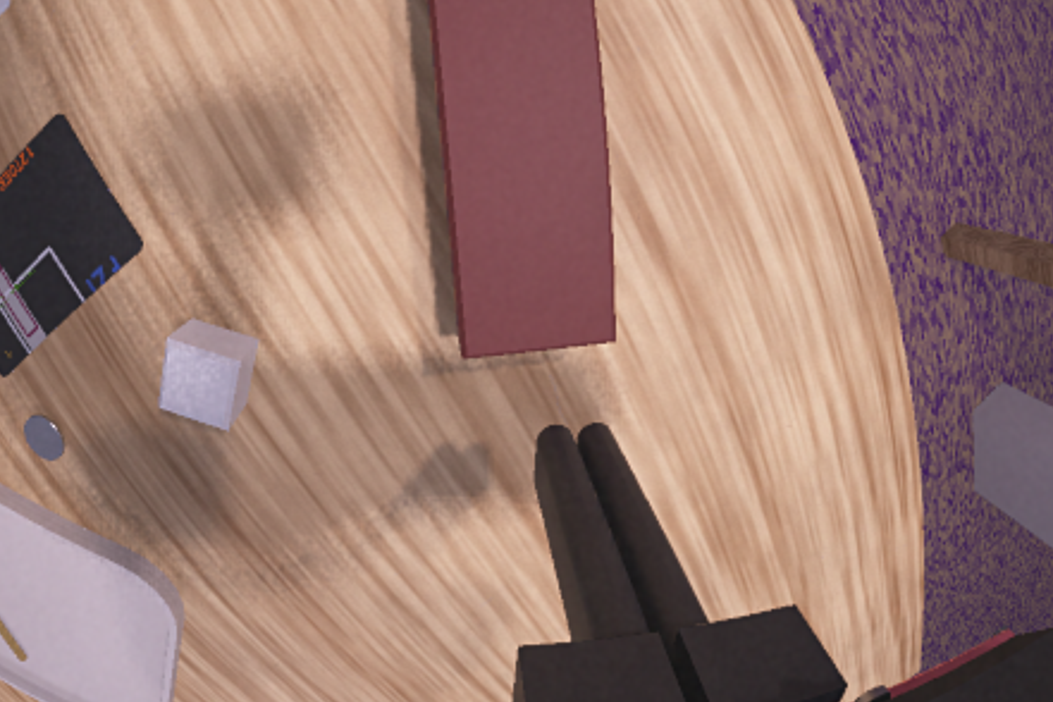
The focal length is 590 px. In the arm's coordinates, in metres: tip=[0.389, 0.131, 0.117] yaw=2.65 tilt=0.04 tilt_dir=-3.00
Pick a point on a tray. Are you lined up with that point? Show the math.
Tray: at (20, 576)
Going straight down, the gripper lands at: (534, 375)
Error right in the picture ≈ -0.216 m
Error up in the picture ≈ -0.102 m
Picture right, in the arm's axes = (cos(yaw), sin(yaw)) = (cos(2.65), sin(2.65)) = (-0.882, 0.472)
Picture up, in the arm's axes = (-sin(yaw), cos(yaw)) = (-0.472, -0.882)
Move = error right × picture right + error up × picture up = -0.216 × (-0.882, 0.472) + (-0.102) × (-0.472, -0.882) = (0.239, -0.012) m
Goal = tip + move = (0.389, 0.131) + (0.239, -0.012) = (0.628, 0.119) m
Distance to move = √(0.239² + (-0.012)²) = 0.239 m
Lined up (within 0.02 m)? 0.239 ≥ 0.02, so no
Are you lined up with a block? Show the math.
Block: at (521, 132)
Going straight down, the gripper lands at: (534, 375)
Error right in the picture ≈ -0.009 m
Error up in the picture ≈ 0.071 m
Picture right, in the arm's axes = (cos(yaw), sin(yaw)) = (cos(2.65), sin(2.65)) = (-0.882, 0.472)
Picture up, in the arm's axes = (-sin(yaw), cos(yaw)) = (-0.472, -0.882)
Move = error right × picture right + error up × picture up = -0.009 × (-0.882, 0.472) + 0.071 × (-0.472, -0.882) = (-0.026, -0.067) m
Goal = tip + move = (0.389, 0.131) + (-0.026, -0.067) = (0.363, 0.064) m
Distance to move = √((-0.026)² + (-0.067)²) = 0.072 m
Lined up (within 0.02 m)? 0.072 ≥ 0.02, so no
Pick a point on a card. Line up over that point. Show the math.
Card: at (34, 247)
Going straight down, the gripper lands at: (534, 375)
Error right in the picture ≈ -0.163 m
Error up in the picture ≈ 0.043 m
Picture right, in the arm's axes = (cos(yaw), sin(yaw)) = (cos(2.65), sin(2.65)) = (-0.882, 0.472)
Picture up, in the arm's axes = (-sin(yaw), cos(yaw)) = (-0.472, -0.882)
Move = error right × picture right + error up × picture up = -0.163 × (-0.882, 0.472) + 0.043 × (-0.472, -0.882) = (0.123, -0.115) m
Goal = tip + move = (0.389, 0.131) + (0.123, -0.115) = (0.512, 0.016) m
Distance to move = √(0.123² + (-0.115)²) = 0.168 m
Lined up to begin with (within 0.02 m)? 0.168 ≥ 0.02, so no
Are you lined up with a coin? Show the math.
Coin: at (44, 438)
Going straight down, the gripper lands at: (534, 375)
Error right in the picture ≈ -0.175 m
Error up in the picture ≈ -0.027 m
Picture right, in the arm's axes = (cos(yaw), sin(yaw)) = (cos(2.65), sin(2.65)) = (-0.882, 0.472)
Picture up, in the arm's axes = (-sin(yaw), cos(yaw)) = (-0.472, -0.882)
Move = error right × picture right + error up × picture up = -0.175 × (-0.882, 0.472) + (-0.027) × (-0.472, -0.882) = (0.167, -0.059) m
Goal = tip + move = (0.389, 0.131) + (0.167, -0.059) = (0.556, 0.072) m
Distance to move = √(0.167² + (-0.059)²) = 0.177 m
Lined up (within 0.02 m)? 0.177 ≥ 0.02, so no
